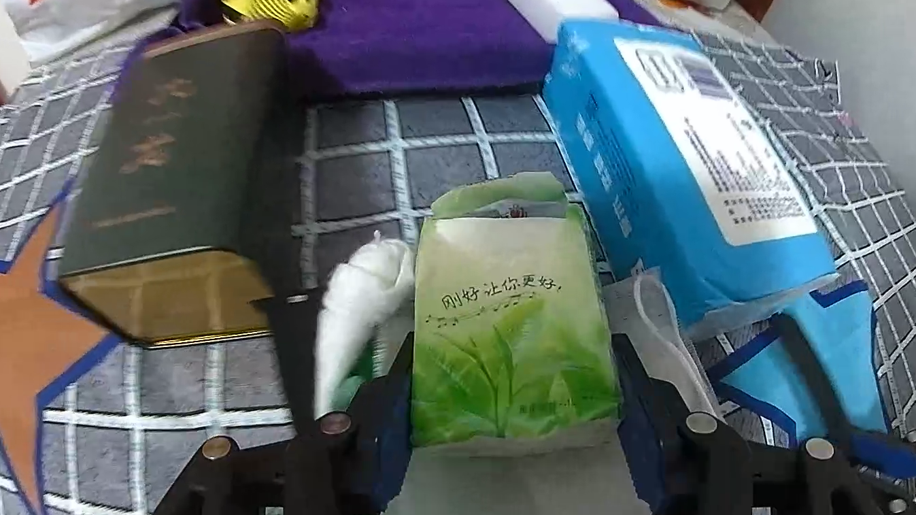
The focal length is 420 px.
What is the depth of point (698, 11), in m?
0.40
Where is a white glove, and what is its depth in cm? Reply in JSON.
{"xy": [364, 303], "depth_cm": 12.1}
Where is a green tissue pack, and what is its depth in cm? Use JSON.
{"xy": [514, 335], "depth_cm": 10.3}
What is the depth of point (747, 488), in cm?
5.6
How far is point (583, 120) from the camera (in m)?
0.18
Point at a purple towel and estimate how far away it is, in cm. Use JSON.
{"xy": [421, 16], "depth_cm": 25.4}
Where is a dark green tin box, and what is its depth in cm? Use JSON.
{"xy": [176, 187], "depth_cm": 8.9}
